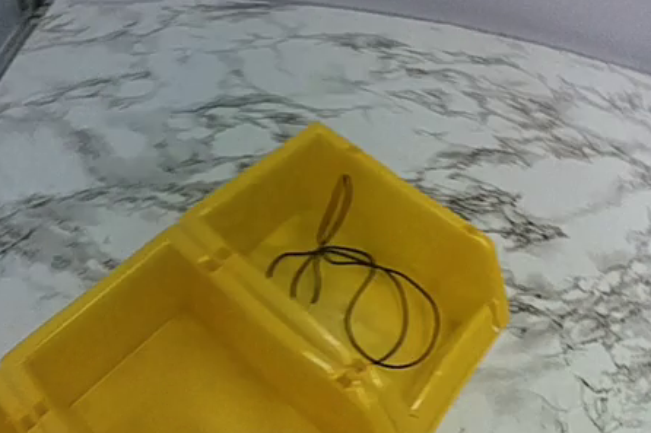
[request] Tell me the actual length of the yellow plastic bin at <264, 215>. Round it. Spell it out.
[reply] eighteen centimetres
